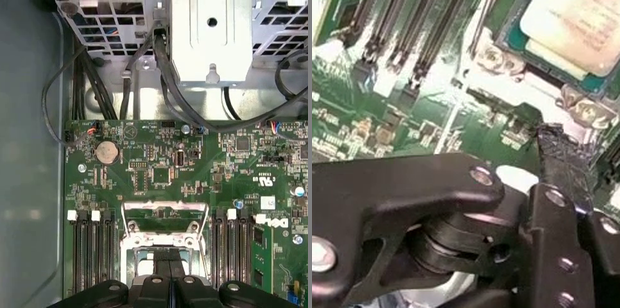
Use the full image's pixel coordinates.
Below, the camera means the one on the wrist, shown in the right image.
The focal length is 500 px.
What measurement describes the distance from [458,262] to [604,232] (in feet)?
0.126

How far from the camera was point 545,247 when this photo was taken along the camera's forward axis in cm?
9.4

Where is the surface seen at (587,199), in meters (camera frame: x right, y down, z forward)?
(0.035, 0.013, 0.138)

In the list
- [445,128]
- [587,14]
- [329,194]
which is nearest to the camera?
[329,194]

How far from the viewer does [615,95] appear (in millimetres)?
215

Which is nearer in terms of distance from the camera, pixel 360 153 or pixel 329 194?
pixel 329 194

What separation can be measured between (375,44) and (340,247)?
0.479 feet

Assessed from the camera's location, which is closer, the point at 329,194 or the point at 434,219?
the point at 329,194

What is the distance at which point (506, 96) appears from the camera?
21.5 cm

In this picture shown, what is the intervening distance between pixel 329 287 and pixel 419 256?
1.71 inches

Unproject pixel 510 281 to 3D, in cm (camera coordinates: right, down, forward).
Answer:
(0.9, 2.7, 10.2)

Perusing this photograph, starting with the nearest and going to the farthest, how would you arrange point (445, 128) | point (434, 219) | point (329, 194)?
1. point (329, 194)
2. point (434, 219)
3. point (445, 128)

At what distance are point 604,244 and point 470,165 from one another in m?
0.037

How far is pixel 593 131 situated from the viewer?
0.222 meters

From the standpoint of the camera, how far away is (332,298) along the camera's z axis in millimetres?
68

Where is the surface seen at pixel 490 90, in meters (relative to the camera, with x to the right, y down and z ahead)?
(0.011, -0.027, 0.216)

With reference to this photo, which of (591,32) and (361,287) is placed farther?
(591,32)

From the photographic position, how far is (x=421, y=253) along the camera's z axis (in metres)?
0.110

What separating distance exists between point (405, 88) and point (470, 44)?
32 mm

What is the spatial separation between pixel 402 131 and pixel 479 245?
12.7 centimetres

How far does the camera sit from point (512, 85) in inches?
8.34

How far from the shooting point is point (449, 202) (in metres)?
0.104

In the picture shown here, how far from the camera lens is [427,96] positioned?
0.224 metres
